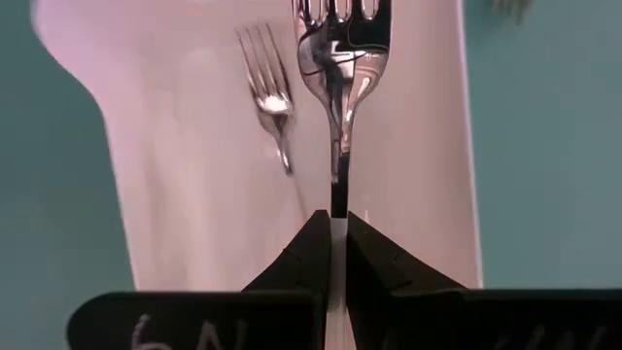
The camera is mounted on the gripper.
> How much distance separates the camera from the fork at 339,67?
8.8 cm
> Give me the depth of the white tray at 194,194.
18.6 cm
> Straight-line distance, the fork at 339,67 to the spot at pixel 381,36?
1.4 cm
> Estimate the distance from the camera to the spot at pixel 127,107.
18.4 cm
